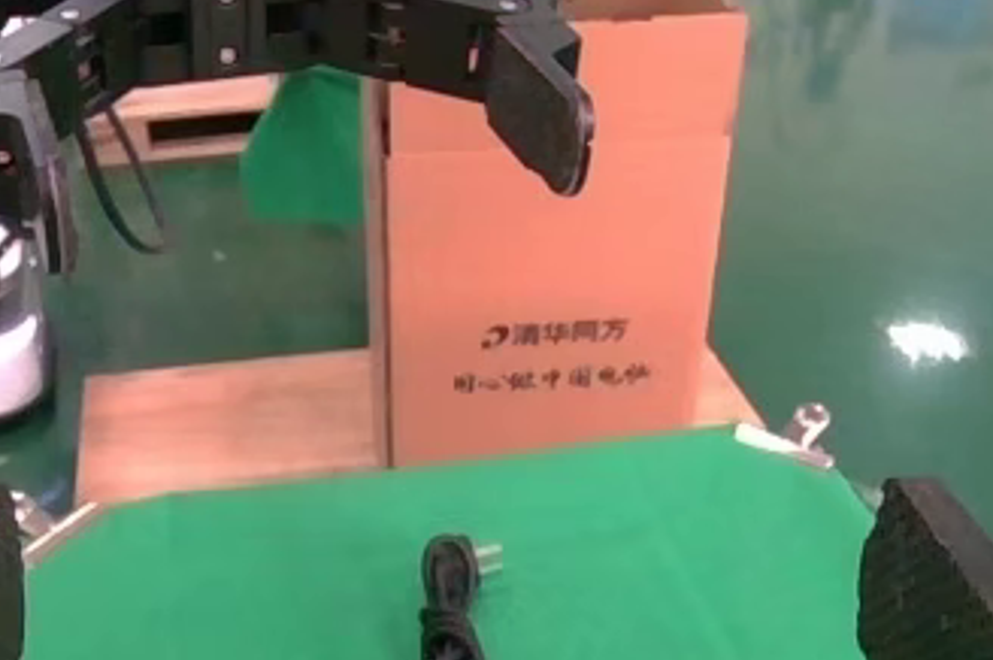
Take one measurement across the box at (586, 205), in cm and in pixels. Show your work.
Actual size ≈ 37.6 cm
Edge pixels: (372, 209), (723, 203)
Size in pixels = √((723 − 372)² + (209 − 203)²) = 351 px
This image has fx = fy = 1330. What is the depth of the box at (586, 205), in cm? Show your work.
Depth = focal length × actual size / size in pixels = 1330 × 37.6 / 351 = 142.5 cm
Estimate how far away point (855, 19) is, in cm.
328.2
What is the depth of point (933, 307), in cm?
213.7
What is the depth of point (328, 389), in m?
2.054
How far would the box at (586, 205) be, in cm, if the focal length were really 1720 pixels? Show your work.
Depth = focal length × actual size / size in pixels = 1720 × 37.6 / 351 = 184.3 cm
